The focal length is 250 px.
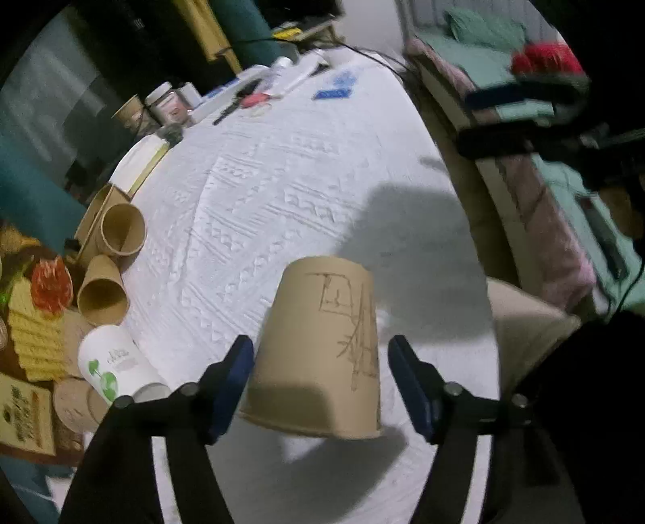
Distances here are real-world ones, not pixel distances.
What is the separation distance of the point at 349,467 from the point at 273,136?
0.343m

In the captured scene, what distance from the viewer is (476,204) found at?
2.991ft

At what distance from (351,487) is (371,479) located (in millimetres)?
14

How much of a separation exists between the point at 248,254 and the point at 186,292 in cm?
7.6

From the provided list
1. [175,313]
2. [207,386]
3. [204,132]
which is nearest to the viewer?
[207,386]

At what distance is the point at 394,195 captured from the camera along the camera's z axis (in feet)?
0.626

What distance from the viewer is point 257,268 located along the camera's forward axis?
0.200 meters

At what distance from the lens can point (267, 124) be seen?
29.4 cm

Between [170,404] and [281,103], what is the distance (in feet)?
1.295

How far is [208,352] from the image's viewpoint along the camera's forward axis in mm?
182

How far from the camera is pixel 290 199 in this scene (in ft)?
0.719

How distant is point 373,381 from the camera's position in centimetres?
9.8

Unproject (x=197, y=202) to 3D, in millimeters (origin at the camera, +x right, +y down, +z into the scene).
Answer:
(-148, -88, 267)

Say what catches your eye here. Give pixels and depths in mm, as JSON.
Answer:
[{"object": "brown paper cup", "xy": [318, 350], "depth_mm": 95}, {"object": "white tablecloth", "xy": [281, 193], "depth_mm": 226}]

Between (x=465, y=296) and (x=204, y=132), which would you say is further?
(x=204, y=132)

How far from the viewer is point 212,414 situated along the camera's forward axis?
2.56 inches

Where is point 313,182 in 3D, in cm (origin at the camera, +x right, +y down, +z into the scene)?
(-0.5, -8.7, 22.1)

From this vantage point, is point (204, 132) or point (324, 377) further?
point (204, 132)
